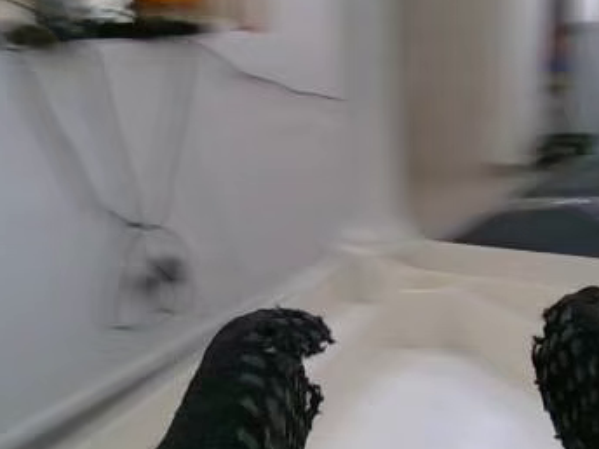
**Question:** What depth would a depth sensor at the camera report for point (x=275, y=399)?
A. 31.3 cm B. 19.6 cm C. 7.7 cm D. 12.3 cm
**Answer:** C

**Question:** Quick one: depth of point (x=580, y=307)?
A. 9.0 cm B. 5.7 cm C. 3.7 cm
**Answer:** A

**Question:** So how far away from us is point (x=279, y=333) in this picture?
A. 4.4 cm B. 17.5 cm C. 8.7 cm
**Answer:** C

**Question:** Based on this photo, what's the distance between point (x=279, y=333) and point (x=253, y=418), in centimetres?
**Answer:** 1.7 cm

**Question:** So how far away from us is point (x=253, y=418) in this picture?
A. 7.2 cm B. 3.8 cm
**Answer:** A

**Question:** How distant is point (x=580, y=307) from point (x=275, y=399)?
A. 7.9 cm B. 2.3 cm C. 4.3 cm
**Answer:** C

